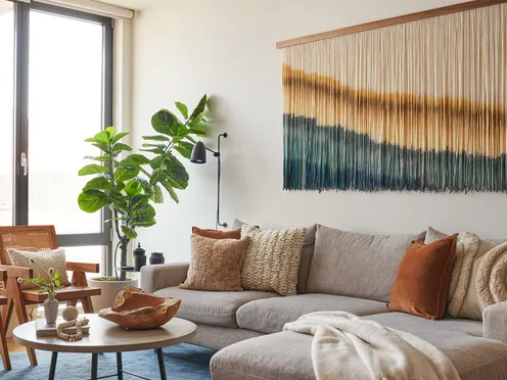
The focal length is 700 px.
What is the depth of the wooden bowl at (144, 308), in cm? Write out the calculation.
Edge pixels: (98, 315), (181, 301)
Real span ~ 37.1 cm
Span in the image = sqrt((181 - 98)**2 + (315 - 301)**2) = 84 px
Depth = focal length * real span / span in the image = 700 * 37.1 / 84 = 309.2 cm
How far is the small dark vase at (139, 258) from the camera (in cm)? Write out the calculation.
Edge pixels: (138, 242), (140, 269)
Real span ~ 22.3 cm
Span in the image = sqrt((140 - 138)**2 + (269 - 242)**2) = 27 px
Depth = focal length * real span / span in the image = 700 * 22.3 / 27 = 578.1 cm
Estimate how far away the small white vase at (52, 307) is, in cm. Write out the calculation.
Edge pixels: (49, 292), (49, 327)
Real span ~ 15.8 cm
Span in the image = 327 - 292 = 35 px
Depth = focal length * real span / span in the image = 700 * 15.8 / 35 = 316.0 cm
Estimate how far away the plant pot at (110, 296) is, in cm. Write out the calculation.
Edge pixels: (88, 282), (138, 282)
Real span ~ 38.1 cm
Span in the image = 138 - 88 = 50 px
Depth = focal length * real span / span in the image = 700 * 38.1 / 50 = 533.4 cm
